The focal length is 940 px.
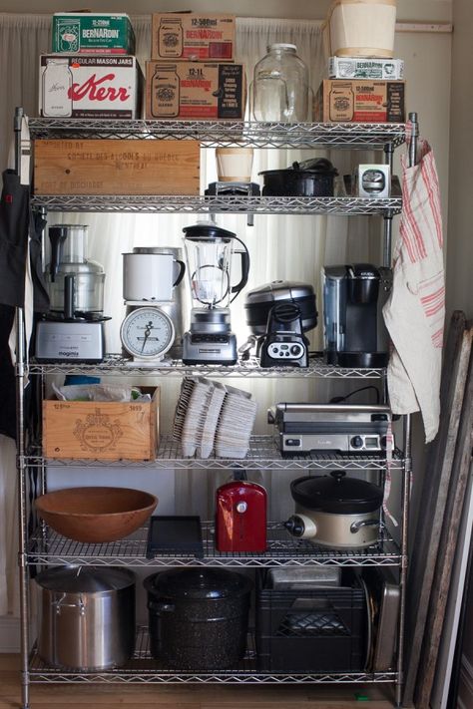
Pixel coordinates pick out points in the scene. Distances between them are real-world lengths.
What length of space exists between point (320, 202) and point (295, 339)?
1.51 feet

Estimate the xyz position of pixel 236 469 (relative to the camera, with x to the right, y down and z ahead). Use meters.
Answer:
(0.00, 0.40, 3.28)

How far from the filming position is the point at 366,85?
10.1 ft

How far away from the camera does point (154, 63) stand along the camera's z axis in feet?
9.98

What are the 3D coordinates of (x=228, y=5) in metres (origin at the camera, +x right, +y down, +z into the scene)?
(-0.03, -1.29, 3.46)

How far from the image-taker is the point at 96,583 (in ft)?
10.6

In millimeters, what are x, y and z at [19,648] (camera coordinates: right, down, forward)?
(-828, 1122, 3578)

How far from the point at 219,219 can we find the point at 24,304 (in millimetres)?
866

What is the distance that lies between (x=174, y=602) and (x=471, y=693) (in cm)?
103

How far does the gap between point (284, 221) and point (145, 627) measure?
164cm

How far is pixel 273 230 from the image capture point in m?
3.51

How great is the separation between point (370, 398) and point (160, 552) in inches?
40.3

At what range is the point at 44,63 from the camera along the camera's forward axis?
10.0 ft

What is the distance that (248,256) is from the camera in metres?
3.19

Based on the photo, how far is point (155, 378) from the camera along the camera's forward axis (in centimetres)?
354

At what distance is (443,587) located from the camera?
306 cm

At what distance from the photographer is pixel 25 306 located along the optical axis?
9.93 feet

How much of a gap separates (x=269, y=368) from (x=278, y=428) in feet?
0.73
